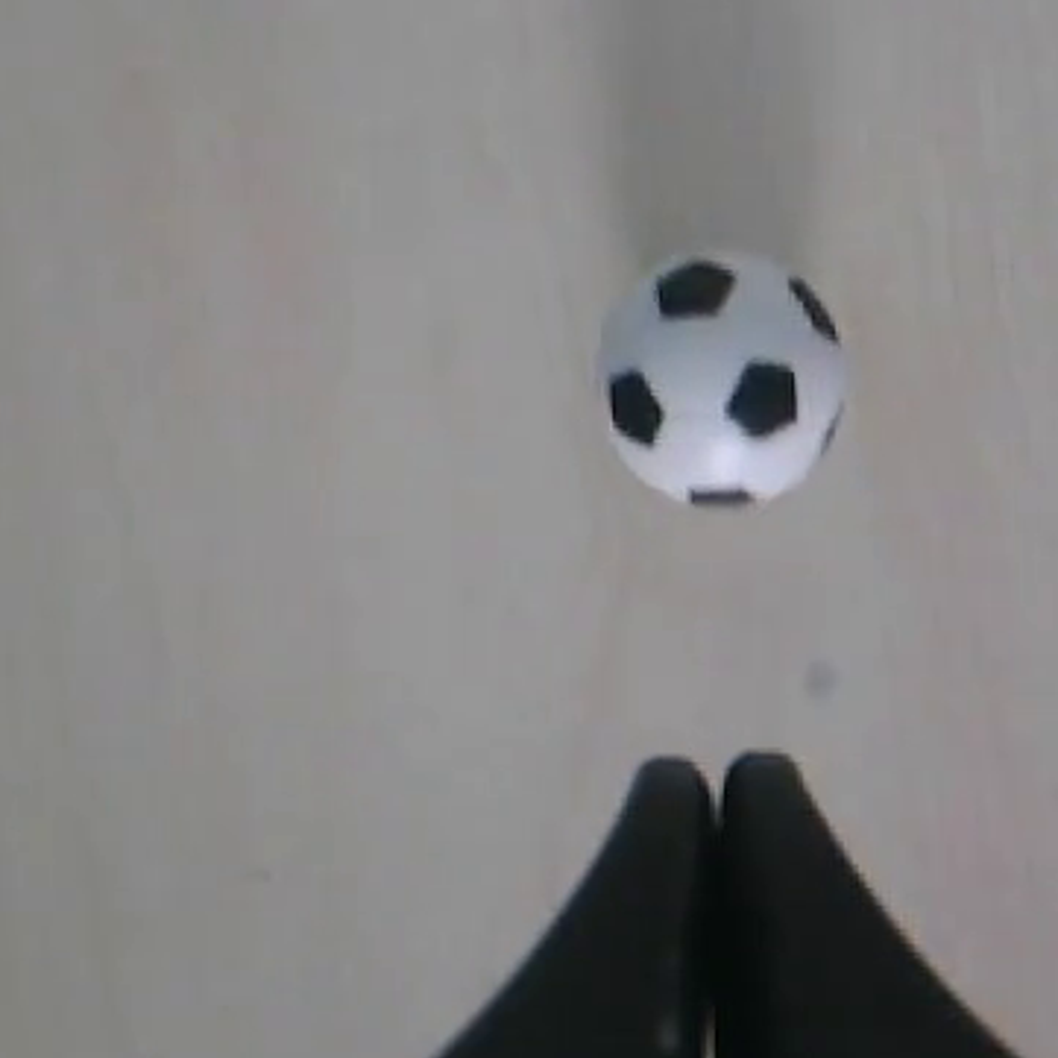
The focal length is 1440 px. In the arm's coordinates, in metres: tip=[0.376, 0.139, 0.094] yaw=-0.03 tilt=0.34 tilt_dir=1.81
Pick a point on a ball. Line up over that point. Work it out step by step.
Ball: pixel (722, 353)
Where the gripper would land: (772, 665)
Offset right in the image ≈ -0.006 m
Offset up in the image ≈ 0.045 m
Image right, in the arm's axes = (cos(yaw), sin(yaw)) = (cos(-0.03), sin(-0.03)) = (1.000, -0.030)
Image up, in the arm's axes = (-sin(yaw), cos(yaw)) = (0.030, 1.000)
Move = offset right × image right + offset up × image up = -0.006 × (1.000, -0.030) + 0.045 × (0.030, 1.000) = (-0.005, 0.045) m
Goal = tip + move = (0.376, 0.139) + (-0.005, 0.045) = (0.371, 0.184) m
Length of the move = √((-0.005)² + 0.045²) = 0.045 m
Lined up before moving (within 0.02 m)? 0.045 ≥ 0.02, so no
